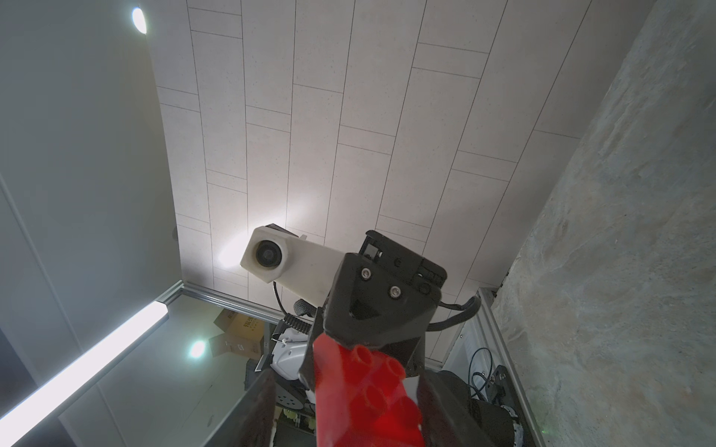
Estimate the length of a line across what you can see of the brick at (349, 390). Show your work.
Real size ≈ 3.5 cm
Edges: (315, 392), (404, 389)
Size in the image = √((404 − 315)² + (392 − 389)²) = 89 px
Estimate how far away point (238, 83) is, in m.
0.596
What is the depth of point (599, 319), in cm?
30.5
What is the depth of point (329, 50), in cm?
52.5
